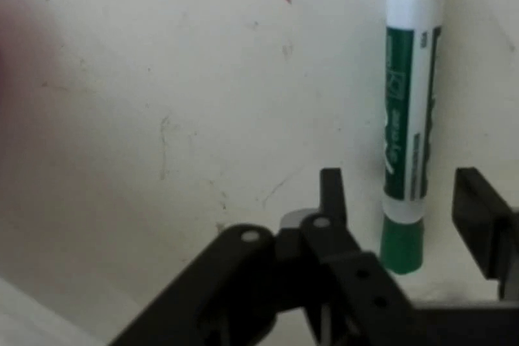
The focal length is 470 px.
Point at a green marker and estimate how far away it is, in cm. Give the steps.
Position in the image: (406, 113)
Opposite edges: (385, 118), (432, 122)
Apparent size = sqrt((432 - 385)**2 + (122 - 118)**2) = 47 px
Physical size ~ 1.7 cm
Distance = focal length * physical size / apparent size = 470 * 1.7 / 47 = 17.0 cm
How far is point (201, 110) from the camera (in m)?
0.176
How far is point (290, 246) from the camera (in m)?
0.123
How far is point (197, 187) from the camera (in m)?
0.190
